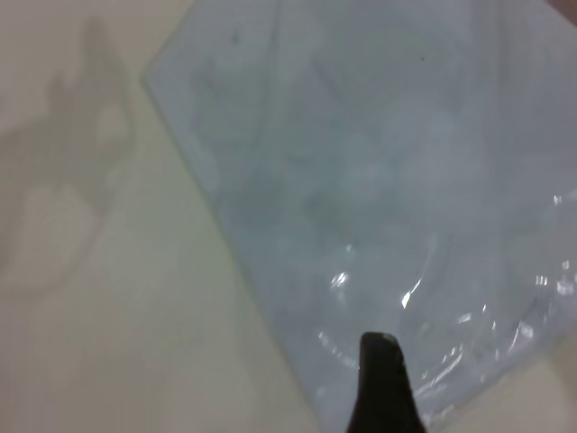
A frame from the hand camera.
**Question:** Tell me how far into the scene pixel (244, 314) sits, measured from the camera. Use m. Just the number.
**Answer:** 0.33

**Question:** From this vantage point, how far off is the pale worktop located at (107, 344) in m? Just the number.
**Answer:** 0.40

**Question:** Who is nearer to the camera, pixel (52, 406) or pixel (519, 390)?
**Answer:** pixel (519, 390)

